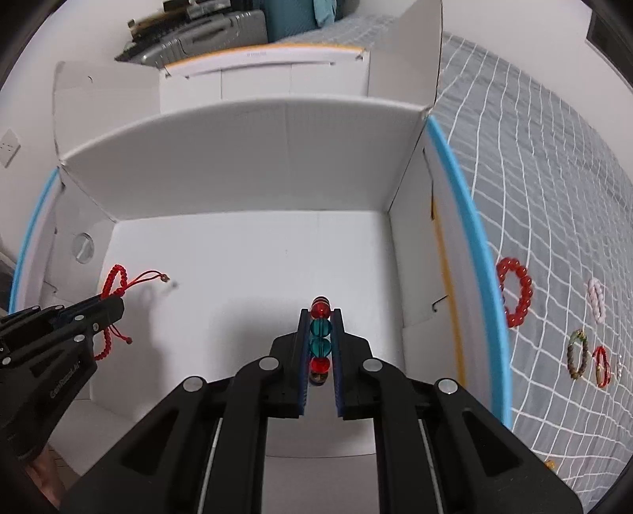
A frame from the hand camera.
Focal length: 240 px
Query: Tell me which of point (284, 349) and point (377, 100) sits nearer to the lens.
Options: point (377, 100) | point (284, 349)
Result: point (284, 349)
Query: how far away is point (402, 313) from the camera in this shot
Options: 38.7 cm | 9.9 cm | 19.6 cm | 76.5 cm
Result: 19.6 cm
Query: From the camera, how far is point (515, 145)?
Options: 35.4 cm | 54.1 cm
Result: 35.4 cm
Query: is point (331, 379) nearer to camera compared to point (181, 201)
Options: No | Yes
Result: Yes
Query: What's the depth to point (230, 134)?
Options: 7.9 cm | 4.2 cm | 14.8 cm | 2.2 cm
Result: 14.8 cm
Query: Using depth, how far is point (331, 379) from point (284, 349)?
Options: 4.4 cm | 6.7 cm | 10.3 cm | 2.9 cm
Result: 10.3 cm
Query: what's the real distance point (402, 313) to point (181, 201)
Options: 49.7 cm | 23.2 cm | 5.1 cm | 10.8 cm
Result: 23.2 cm
